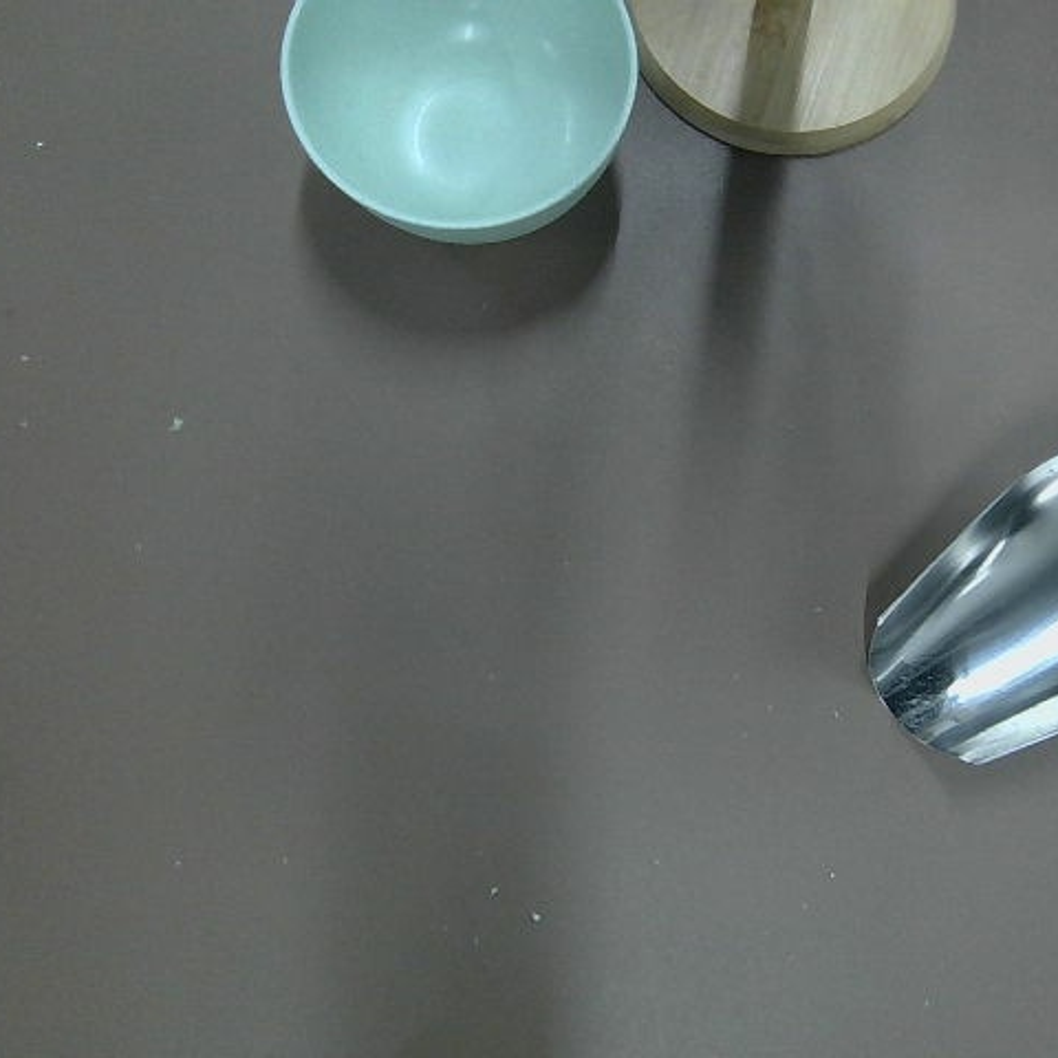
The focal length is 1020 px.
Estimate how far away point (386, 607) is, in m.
0.413
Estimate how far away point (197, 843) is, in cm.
39.7
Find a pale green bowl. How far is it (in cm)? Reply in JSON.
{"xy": [468, 120], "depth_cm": 43.1}
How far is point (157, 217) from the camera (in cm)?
43.1
